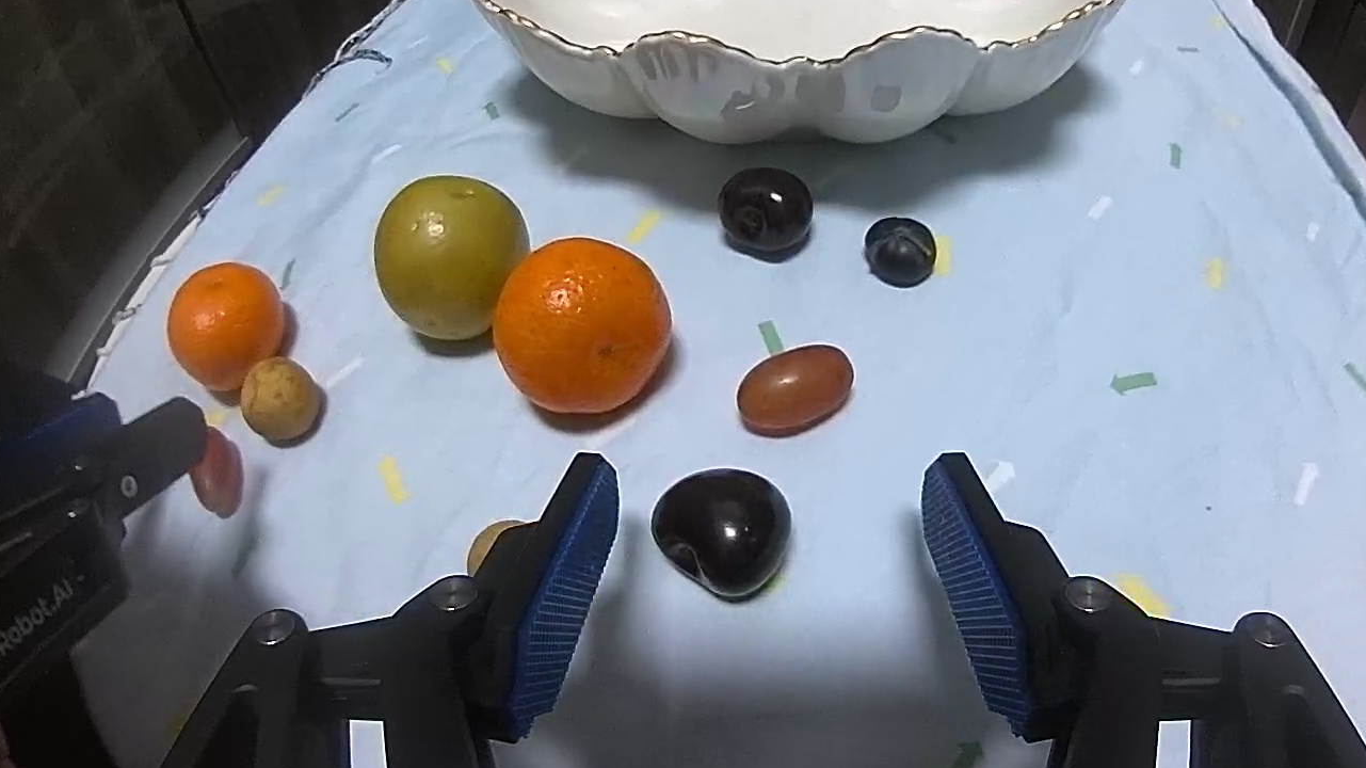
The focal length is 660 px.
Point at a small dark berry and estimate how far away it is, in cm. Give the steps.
Position in the image: (898, 251)
Opposite edges: (864, 252), (936, 252)
Span in the image = 936 − 864 = 72 px
Actual span ≈ 2.1 cm
Distance = focal length × actual span / span in the image = 660 × 2.1 / 72 = 19.2 cm
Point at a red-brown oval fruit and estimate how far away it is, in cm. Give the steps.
Position in the image: (794, 389)
Opposite edges: (738, 408), (854, 372)
Span in the image = √((854 − 738)² + (408 − 372)²) = 121 px
Actual span ≈ 2.9 cm
Distance = focal length × actual span / span in the image = 660 × 2.9 / 121 = 15.8 cm
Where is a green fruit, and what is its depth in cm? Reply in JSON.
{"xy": [451, 256], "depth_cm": 15.6}
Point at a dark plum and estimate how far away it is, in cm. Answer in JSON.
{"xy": [722, 530], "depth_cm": 12.1}
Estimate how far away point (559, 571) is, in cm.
8.3
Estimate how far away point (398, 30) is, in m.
0.324
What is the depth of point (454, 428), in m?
0.160
